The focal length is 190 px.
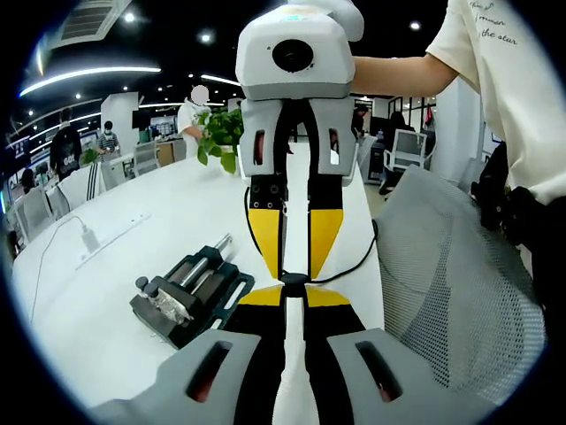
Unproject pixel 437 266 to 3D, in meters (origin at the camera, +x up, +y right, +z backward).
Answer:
(-0.085, 0.207, -0.191)

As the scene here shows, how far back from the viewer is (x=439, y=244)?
8.24 inches

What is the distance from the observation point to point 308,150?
135.8 cm

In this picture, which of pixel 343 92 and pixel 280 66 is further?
pixel 343 92

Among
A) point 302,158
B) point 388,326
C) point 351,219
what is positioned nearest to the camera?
point 388,326

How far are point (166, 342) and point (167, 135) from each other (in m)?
6.305

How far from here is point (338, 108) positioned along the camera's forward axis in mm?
116

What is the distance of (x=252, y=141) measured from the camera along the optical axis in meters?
0.126

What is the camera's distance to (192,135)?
1.375m

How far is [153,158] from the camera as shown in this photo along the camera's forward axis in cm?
262.3

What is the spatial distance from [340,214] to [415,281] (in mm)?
209

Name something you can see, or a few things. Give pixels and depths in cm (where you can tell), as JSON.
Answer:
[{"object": "grey mesh chair", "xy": [452, 265]}, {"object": "vise", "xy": [191, 287], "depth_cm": 20.2}]

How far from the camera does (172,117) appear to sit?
186.20 inches

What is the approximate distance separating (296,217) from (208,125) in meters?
0.562

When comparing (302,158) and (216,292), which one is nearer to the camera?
(216,292)

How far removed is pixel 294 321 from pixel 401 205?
294 mm

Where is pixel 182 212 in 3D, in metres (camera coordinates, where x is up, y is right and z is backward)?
(-0.019, -0.292, -0.453)

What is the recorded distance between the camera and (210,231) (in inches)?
14.77
